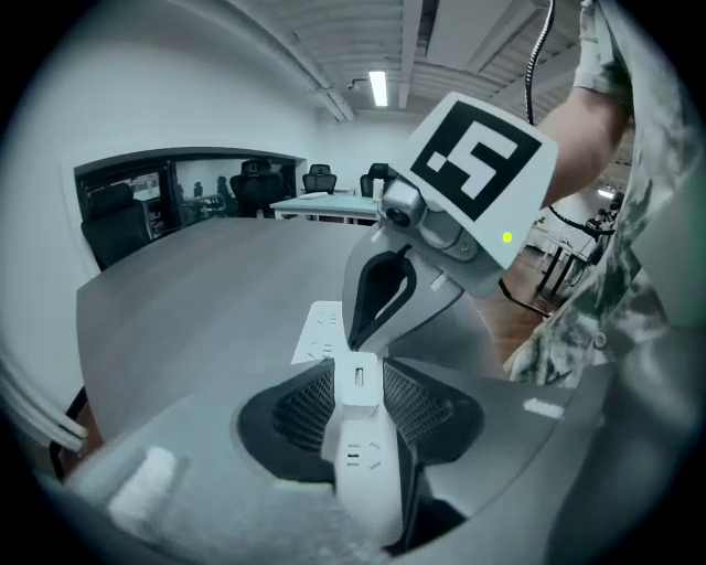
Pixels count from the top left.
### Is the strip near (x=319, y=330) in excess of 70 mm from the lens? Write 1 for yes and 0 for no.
1

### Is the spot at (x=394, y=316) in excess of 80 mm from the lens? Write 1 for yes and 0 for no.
1

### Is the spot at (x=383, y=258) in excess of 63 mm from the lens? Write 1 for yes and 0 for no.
1

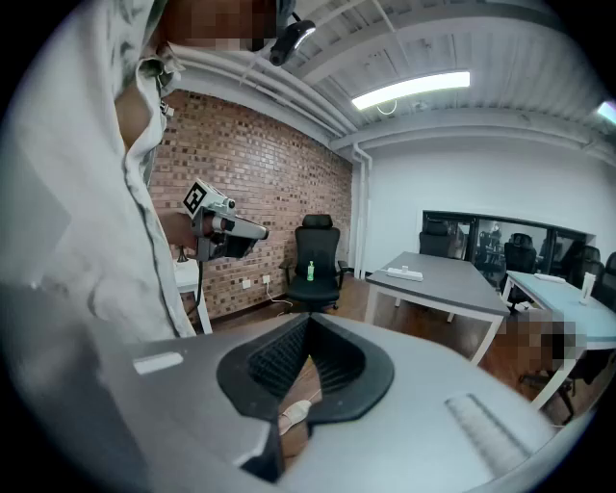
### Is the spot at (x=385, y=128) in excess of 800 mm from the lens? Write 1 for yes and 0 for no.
1

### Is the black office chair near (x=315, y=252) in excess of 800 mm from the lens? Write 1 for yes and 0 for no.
1

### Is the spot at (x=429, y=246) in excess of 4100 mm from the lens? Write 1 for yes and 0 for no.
0

